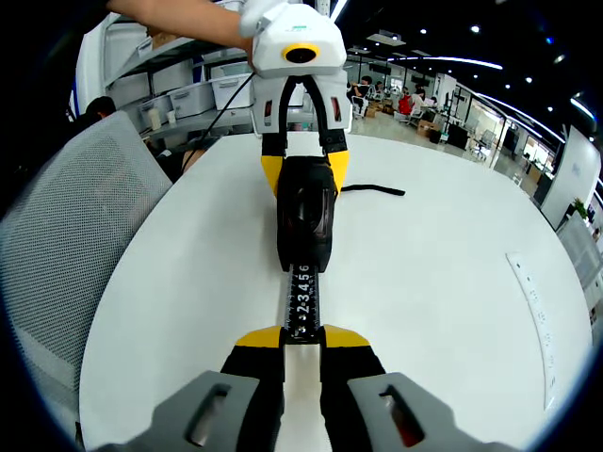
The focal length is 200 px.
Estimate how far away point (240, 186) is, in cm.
28.5
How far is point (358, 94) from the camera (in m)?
3.468
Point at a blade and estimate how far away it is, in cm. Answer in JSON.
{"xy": [302, 315], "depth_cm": 12.3}
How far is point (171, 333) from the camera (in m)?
0.127
